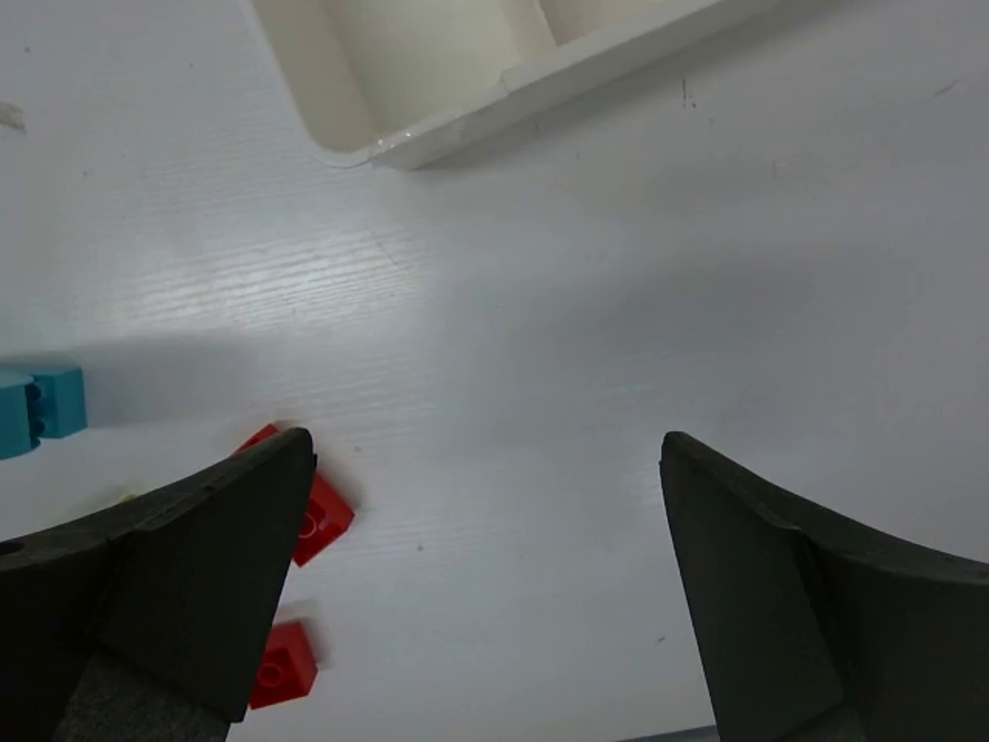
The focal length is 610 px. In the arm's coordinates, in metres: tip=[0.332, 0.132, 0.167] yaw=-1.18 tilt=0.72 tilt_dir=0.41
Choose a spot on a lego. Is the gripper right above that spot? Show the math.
Lego: pixel (286, 673)
Where the gripper would land: (503, 357)
Gap right in the picture ≈ -0.109 m
Gap up in the picture ≈ -0.160 m
Picture right, in the arm's axes = (cos(yaw), sin(yaw)) = (cos(-1.18), sin(-1.18)) = (0.381, -0.925)
Picture up, in the arm's axes = (-sin(yaw), cos(yaw)) = (0.925, 0.381)
Move = gap right × picture right + gap up × picture up = -0.109 × (0.381, -0.925) + (-0.160) × (0.925, 0.381) = (-0.190, 0.040) m
New position = tip + move = (0.332, 0.132) + (-0.190, 0.040) = (0.142, 0.172) m
Distance to move = √((-0.190)² + 0.040²) = 0.194 m
Lined up (within 0.02 m)? 0.194 ≥ 0.02, so no
